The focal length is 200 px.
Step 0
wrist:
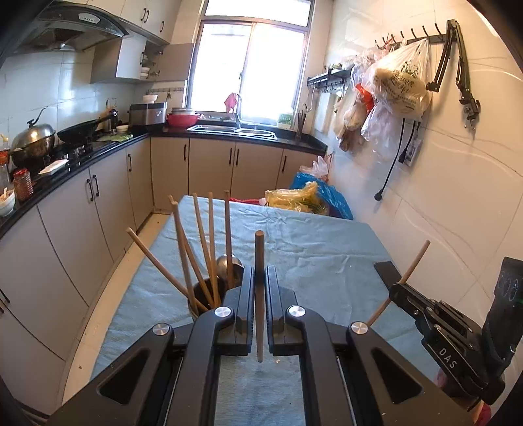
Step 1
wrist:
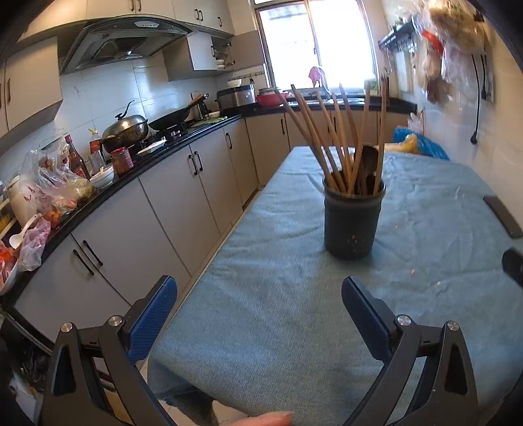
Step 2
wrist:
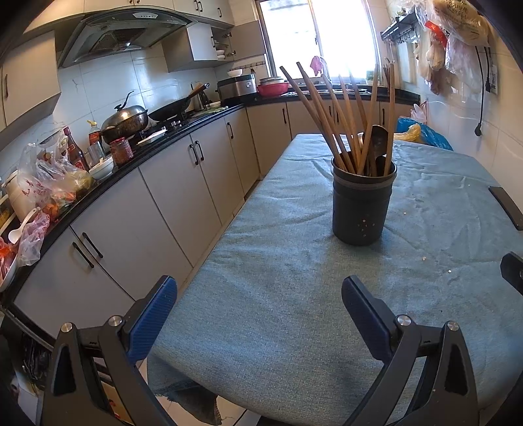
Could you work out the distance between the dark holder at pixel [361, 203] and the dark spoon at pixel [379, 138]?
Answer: 0.09 metres
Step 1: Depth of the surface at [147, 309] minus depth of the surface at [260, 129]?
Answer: -1.55 metres
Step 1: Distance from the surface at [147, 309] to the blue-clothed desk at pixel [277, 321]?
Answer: 0.16 metres
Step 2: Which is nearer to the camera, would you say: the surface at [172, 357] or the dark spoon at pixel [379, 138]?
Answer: the surface at [172, 357]
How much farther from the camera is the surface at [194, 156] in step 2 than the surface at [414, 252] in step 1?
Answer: 0.85 metres
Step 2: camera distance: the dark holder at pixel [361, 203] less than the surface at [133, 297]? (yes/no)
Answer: yes
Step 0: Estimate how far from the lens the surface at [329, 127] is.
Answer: 1.46 metres
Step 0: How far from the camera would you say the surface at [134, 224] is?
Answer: 1.38 metres
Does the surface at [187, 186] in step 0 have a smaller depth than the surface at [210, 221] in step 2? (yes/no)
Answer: no
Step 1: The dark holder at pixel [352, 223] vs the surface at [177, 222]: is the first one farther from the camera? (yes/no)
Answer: no
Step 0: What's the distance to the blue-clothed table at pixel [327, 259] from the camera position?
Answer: 0.51 metres
